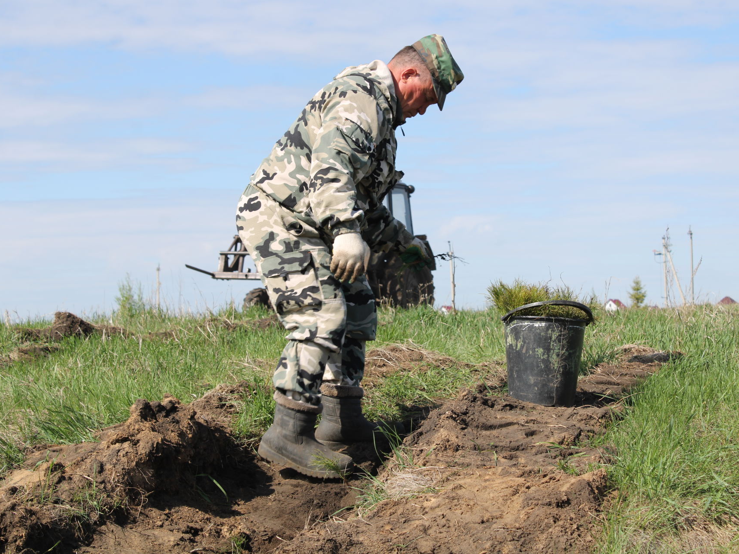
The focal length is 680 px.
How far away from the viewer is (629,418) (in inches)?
132

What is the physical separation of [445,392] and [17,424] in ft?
8.08

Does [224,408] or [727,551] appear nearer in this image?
[727,551]

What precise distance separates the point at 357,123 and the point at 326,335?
0.98 metres

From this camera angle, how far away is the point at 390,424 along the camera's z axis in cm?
376

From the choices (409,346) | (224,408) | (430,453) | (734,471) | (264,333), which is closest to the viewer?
(734,471)

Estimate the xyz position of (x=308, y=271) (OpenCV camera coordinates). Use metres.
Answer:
(-0.28, -0.03, 3.19)

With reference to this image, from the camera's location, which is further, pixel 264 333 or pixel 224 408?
pixel 264 333

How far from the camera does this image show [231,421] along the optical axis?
12.0 feet

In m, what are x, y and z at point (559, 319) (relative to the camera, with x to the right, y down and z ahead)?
(1.09, 0.24, 3.90)

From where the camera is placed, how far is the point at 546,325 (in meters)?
3.91

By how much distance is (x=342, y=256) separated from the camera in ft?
9.75

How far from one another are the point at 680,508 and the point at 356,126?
2021 millimetres

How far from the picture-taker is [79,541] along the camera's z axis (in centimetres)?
243

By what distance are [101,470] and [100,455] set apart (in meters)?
0.12

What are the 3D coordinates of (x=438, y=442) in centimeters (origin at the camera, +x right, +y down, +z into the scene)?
(32, 77, 319)

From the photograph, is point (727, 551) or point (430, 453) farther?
point (430, 453)

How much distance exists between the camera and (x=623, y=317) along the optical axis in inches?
273

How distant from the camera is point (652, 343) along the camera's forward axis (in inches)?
217

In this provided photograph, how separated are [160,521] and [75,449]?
2.25 feet

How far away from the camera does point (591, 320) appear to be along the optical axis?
4038mm

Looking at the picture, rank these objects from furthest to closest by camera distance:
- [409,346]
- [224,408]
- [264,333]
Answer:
[264,333], [409,346], [224,408]

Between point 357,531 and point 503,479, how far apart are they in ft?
2.09
